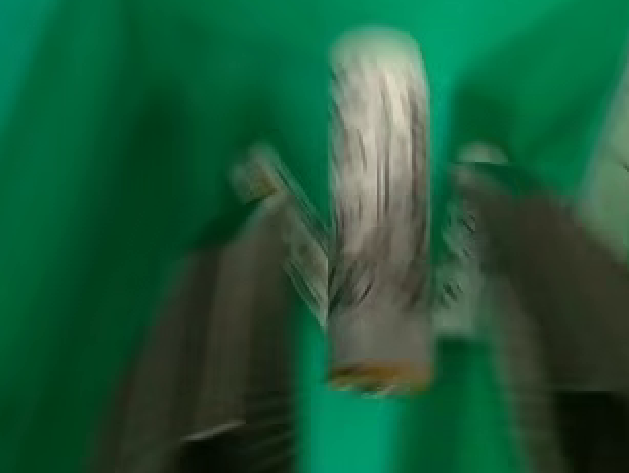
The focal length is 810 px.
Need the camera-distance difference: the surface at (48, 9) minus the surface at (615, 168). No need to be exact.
-23 millimeters

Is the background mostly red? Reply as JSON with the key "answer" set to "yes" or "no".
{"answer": "no"}

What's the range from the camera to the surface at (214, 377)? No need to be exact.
70 millimeters

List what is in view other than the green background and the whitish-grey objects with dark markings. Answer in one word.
gripper

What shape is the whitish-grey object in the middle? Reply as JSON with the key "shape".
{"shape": "cylinder"}

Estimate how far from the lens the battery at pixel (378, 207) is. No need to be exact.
159 millimeters

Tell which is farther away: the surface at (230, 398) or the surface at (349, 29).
the surface at (349, 29)

